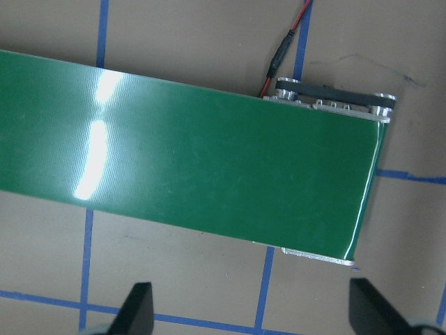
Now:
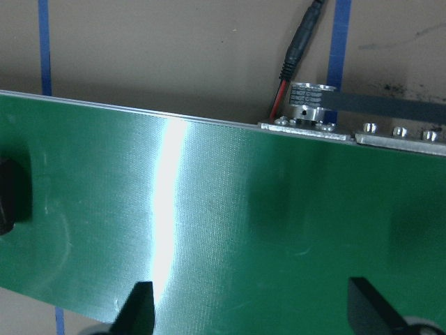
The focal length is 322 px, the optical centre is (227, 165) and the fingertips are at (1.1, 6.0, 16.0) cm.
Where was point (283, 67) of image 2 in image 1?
[269, 69]
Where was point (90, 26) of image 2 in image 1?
[139, 29]
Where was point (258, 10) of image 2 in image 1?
[254, 34]
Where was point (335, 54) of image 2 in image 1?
[297, 64]
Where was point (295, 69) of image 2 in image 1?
[275, 71]
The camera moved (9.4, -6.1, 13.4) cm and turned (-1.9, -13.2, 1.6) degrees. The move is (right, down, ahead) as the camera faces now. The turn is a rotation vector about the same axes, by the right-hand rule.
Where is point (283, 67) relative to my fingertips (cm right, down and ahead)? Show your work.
Same point in image 1: (269, 69)
Lens distortion: small
With the camera's turn undone = (269, 69) rotated by (1.9, 13.2, -1.6) degrees = (346, 49)
Parallax in x = 346 - 283 = 63 px
Pixels from centre = 346 - 227 = 119 px
Depth = (focal length * move right - pixels from centre * move ahead) / parallax = (322 * 9.4 - 119 * 13.4) / 63 = (3026.8 - 1594.6) / 63 = 1432.2 / 63 = 22.7 cm
Right of the camera = (x - centre x) * depth / focal length = (283 - 227) * 22.7 / 322 = 3.9 cm
Down from the camera = (y - centre y) * depth / focal length = (67 - 165) * 22.7 / 322 = -6.9 cm
From the fingertips = (right, down, depth) - fingertips = (3.9, -6.9, 22.7) - (1.1, 6.0, 16.0) = (2.8, -12.9, 6.7) cm
Is that point where the fingertips would close? no
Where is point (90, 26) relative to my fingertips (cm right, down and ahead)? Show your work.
Same point in image 1: (139, 29)
Lens distortion: small
With the camera's turn undone = (139, 29) rotated by (1.9, 13.2, -1.6) degrees = (211, 23)
Parallax in x = 211 - 90 = 121 px
Pixels from centre = 211 - 227 = -16 px
Depth = (focal length * move right - pixels from centre * move ahead) / parallax = (322 * 9.4 - (-16) * 13.4) / 121 = (3026.8 - (-214.4)) / 121 = 3241.2 / 121 = 26.8 cm
Right of the camera = (x - centre x) * depth / focal length = (90 - 227) * 26.8 / 322 = -11.4 cm
Down from the camera = (y - centre y) * depth / focal length = (26 - 165) * 26.8 / 322 = -11.6 cm
From the fingertips = (right, down, depth) - fingertips = (-11.4, -11.6, 26.8) - (1.1, 6.0, 16.0) = (-12.5, -17.6, 10.8) cm
Is that point where the fingertips would close? no
